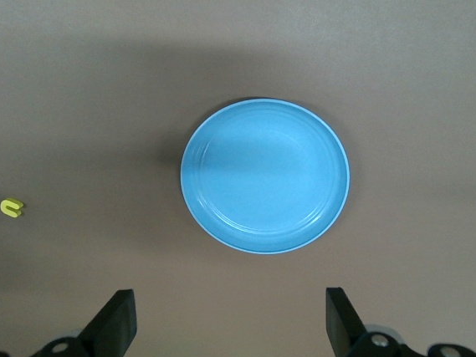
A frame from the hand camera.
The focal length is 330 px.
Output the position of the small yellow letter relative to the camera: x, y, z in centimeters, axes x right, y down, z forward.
(-32.8, 4.6, 43.8)
